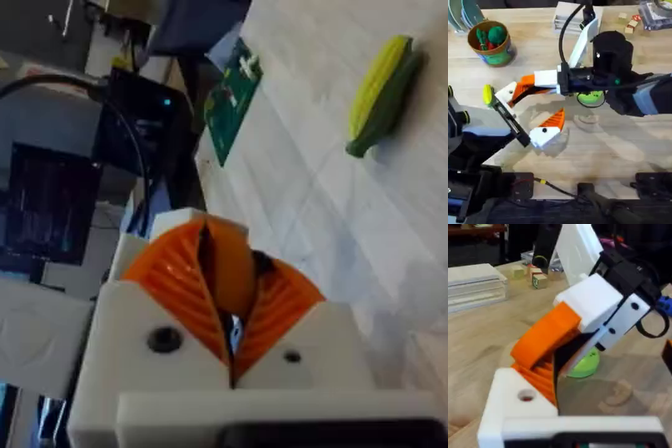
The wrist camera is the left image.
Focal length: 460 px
Q1. What is the longest dimension of the yellow-green vegetable at pixel (382,86)?
(A) 3.9 centimetres (B) 6.0 centimetres (C) 9.1 centimetres (D) 14.0 centimetres
A1. C

Q2. How much jaw opening does the yellow-green vegetable at pixel (382,86) require?
(A) 7.4 centimetres (B) 10.5 centimetres (C) 5.2 centimetres (D) 3.7 centimetres
A2. D

Q3. How far does the camera sit from the yellow-green vegetable at pixel (382,86)?
(A) 16.2 centimetres (B) 32.7 centimetres (C) 8.0 centimetres
A3. B

